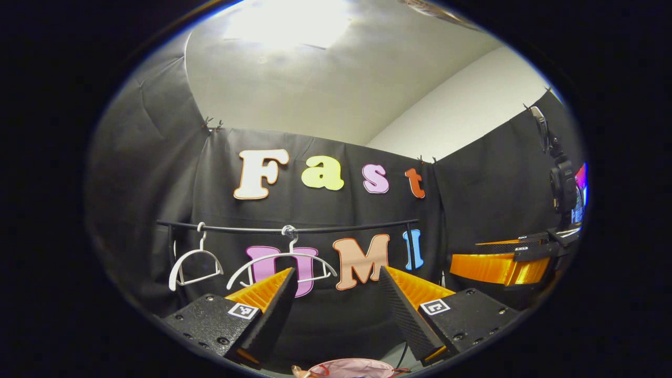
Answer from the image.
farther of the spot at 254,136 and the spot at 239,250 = The spot at 254,136.
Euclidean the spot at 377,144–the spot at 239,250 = 282.7 centimeters.
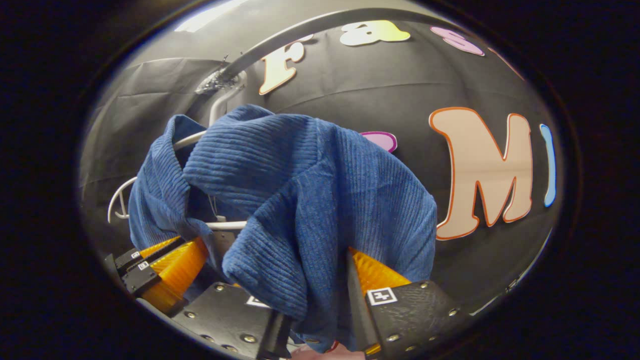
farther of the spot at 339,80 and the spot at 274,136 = The spot at 339,80.
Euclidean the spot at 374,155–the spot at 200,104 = 79.1 centimeters.
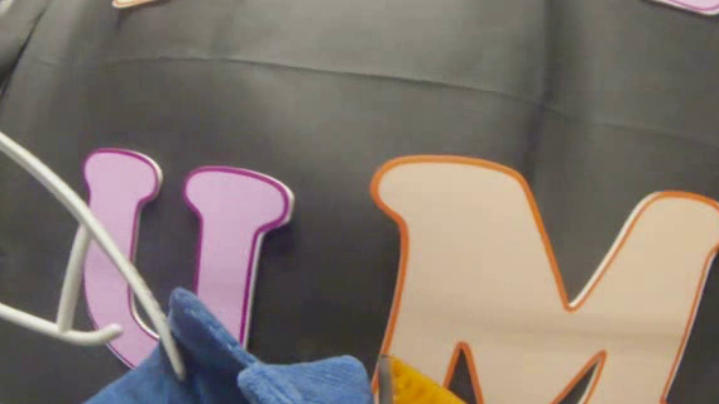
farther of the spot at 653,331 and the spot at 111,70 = The spot at 111,70.
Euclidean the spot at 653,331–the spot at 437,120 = 29.3 centimeters.
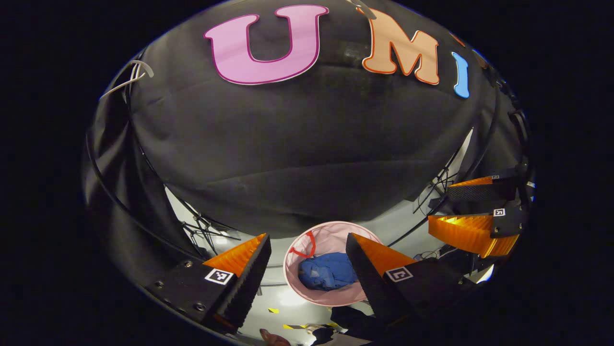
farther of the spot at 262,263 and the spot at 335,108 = The spot at 335,108.
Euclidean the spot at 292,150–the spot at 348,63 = 26.6 centimeters.
